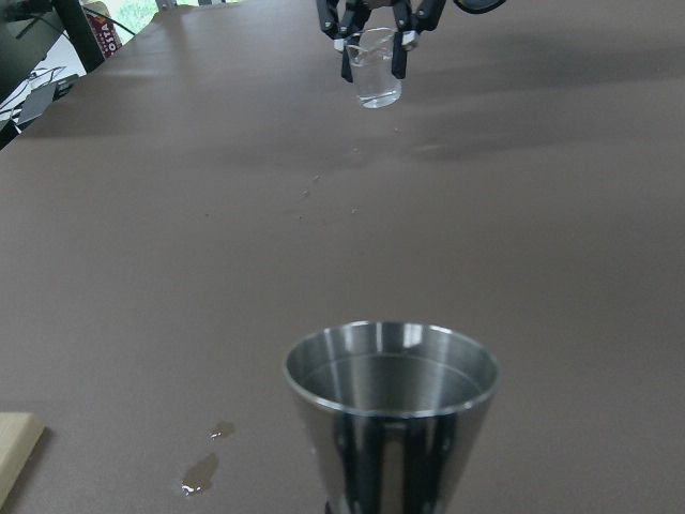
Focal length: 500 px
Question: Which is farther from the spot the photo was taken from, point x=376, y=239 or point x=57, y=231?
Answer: point x=57, y=231

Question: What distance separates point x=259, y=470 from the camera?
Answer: around 28.5 centimeters

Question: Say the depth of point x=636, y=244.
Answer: around 38.0 centimeters

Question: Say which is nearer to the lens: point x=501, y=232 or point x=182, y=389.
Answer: point x=182, y=389

